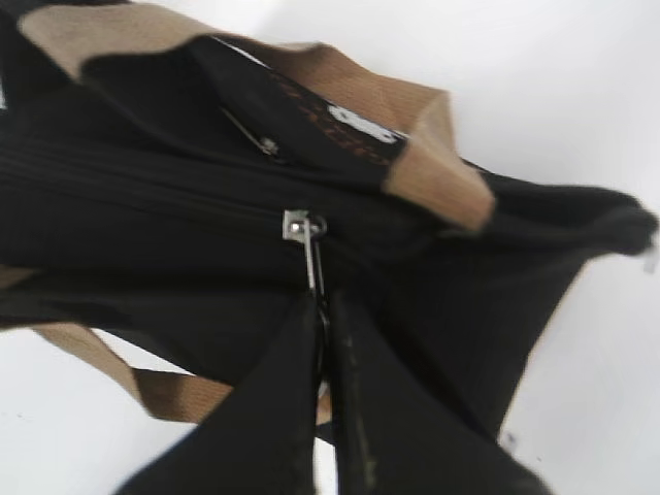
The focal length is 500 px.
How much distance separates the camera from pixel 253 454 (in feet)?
0.202

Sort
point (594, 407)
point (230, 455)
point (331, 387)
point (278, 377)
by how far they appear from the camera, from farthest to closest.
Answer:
1. point (594, 407)
2. point (331, 387)
3. point (278, 377)
4. point (230, 455)

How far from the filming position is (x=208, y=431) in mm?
68

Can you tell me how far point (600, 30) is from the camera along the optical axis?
0.285 metres

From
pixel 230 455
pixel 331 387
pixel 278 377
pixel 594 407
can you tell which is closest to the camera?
pixel 230 455

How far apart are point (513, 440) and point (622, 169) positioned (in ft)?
0.525

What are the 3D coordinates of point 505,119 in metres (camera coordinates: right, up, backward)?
(0.099, 0.063, -0.291)

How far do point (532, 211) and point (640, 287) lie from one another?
163 millimetres

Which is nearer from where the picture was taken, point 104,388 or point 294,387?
point 294,387

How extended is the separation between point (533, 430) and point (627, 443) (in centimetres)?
4.7

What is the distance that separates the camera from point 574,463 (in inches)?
10.75

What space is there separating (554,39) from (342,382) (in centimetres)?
27.1

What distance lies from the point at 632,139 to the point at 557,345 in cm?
12.0

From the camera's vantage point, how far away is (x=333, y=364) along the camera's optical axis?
0.104m

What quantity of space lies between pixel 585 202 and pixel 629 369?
0.549 feet

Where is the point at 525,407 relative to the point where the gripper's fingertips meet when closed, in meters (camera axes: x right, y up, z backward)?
(0.107, -0.072, -0.158)

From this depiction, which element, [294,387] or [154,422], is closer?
[294,387]

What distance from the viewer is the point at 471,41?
0.975 feet

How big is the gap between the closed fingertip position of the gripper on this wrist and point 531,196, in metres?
0.079

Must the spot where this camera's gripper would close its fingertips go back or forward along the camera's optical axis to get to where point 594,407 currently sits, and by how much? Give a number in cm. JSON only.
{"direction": "forward", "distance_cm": 15.2}

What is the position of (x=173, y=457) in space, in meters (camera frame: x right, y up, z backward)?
(-0.019, -0.028, -0.061)

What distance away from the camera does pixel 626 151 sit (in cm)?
27.9

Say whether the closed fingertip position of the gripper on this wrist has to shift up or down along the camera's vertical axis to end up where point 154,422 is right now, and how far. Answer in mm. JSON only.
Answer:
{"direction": "down", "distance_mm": 94}

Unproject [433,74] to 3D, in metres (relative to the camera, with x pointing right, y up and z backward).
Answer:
(0.060, 0.091, -0.299)

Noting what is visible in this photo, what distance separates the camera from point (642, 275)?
27.3 cm

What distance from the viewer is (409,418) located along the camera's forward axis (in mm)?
71

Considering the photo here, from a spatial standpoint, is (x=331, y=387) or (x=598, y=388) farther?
(x=598, y=388)
